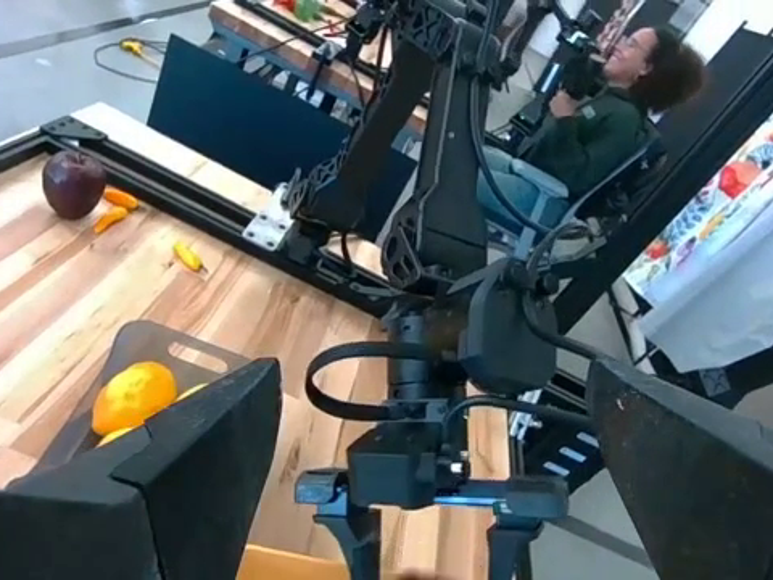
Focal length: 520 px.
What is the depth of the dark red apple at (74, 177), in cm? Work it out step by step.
True span ~ 7.7 cm
Edges: (74, 152), (74, 218)
Apparent span = 218 - 152 = 66 px
Distance = focal length * true span / apparent span = 520 * 7.7 / 66 = 60.7 cm
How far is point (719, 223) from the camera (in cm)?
324.2
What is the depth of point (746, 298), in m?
2.73
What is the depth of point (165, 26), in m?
3.57
